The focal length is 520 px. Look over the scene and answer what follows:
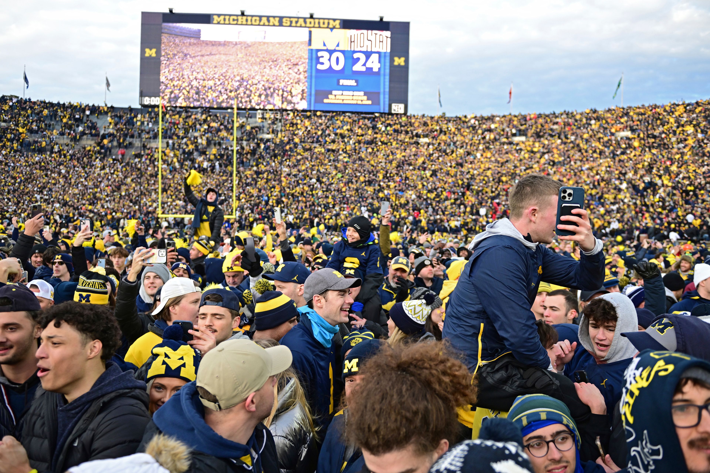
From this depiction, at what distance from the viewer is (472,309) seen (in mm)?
2654

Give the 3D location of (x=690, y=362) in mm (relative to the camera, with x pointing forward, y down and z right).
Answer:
(1421, 346, 925)

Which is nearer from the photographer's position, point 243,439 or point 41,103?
point 243,439

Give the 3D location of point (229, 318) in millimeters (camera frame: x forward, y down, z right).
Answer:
(3881, 619, -942)

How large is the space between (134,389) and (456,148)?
35631 mm

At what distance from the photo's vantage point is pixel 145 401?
8.06 feet

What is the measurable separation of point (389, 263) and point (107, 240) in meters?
7.11

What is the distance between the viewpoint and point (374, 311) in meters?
6.11

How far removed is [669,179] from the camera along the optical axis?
29.5 m

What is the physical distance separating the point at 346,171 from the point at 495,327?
105ft

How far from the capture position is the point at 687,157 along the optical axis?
31031 millimetres

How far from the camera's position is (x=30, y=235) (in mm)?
5676

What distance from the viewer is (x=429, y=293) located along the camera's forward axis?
14.1 ft

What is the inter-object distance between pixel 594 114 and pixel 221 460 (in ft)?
128

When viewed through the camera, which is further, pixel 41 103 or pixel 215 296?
pixel 41 103

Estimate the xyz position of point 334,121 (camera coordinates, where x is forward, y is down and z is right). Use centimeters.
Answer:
(3772, -839, -149)

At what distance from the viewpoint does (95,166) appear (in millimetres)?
33438

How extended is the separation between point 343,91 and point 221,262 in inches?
1134

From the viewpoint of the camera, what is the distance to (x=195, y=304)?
430 centimetres

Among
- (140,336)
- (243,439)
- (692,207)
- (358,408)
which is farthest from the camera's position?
(692,207)

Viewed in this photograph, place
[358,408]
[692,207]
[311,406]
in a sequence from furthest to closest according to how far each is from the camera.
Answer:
[692,207] > [311,406] > [358,408]

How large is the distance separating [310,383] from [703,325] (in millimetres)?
2274

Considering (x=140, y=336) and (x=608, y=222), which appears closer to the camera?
(x=140, y=336)
